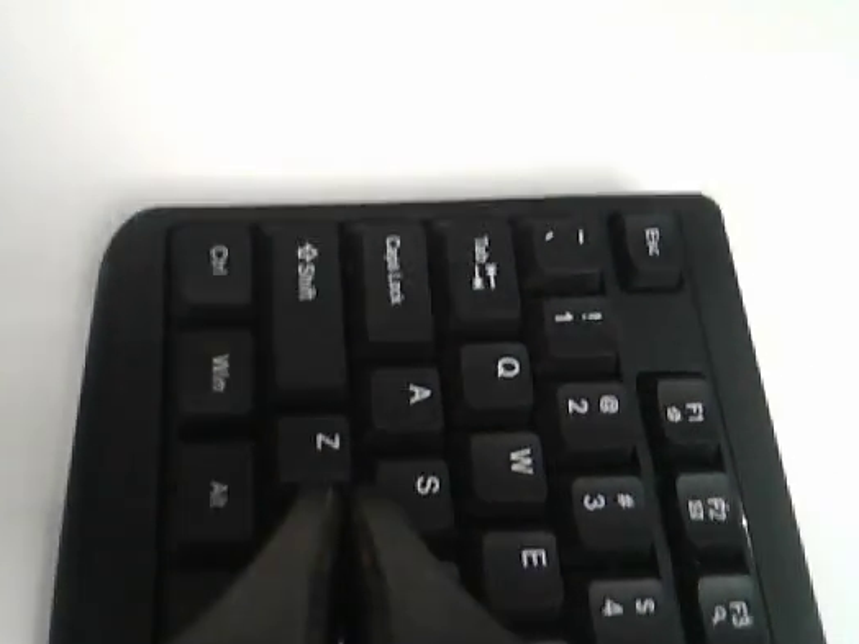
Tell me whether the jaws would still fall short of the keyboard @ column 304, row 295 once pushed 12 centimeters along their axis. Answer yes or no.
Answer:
no
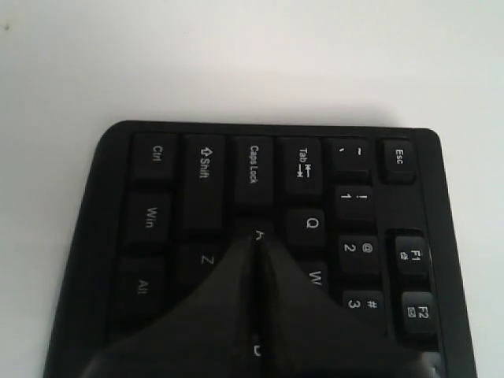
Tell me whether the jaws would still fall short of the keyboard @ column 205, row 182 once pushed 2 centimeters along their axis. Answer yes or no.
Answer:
yes
